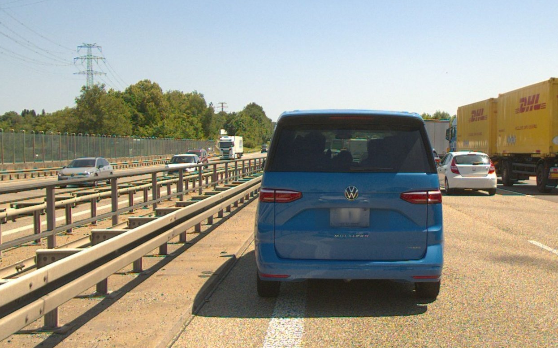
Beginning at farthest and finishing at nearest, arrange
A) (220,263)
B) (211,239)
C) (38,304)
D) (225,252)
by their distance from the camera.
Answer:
(211,239)
(225,252)
(220,263)
(38,304)

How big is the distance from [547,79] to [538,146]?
2543 mm

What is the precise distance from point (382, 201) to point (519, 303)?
1775 mm

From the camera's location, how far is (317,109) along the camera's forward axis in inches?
293

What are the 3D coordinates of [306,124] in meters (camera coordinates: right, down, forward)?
(0.26, -0.45, 6.90)

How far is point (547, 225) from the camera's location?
14.6 metres

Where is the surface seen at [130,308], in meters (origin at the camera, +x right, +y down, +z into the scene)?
(-1.33, 1.16, 6.69)

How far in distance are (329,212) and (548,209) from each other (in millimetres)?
13670

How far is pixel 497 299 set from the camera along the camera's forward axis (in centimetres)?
724

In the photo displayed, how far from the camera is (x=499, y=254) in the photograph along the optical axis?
1044 cm

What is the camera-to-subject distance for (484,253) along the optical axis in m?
10.5

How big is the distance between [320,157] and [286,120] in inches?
21.8

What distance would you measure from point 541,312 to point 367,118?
7.86 ft

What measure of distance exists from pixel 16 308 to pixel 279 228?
291 cm

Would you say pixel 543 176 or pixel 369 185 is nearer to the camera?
pixel 369 185

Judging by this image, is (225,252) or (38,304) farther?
(225,252)

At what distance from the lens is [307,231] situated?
22.3 ft

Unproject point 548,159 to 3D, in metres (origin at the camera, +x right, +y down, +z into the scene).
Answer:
(10.07, -0.52, 26.32)

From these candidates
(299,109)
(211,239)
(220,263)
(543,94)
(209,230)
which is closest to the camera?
(299,109)

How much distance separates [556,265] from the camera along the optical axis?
930 cm

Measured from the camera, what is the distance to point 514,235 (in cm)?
1268

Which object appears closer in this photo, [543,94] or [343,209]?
[343,209]

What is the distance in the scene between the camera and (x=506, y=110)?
103 feet
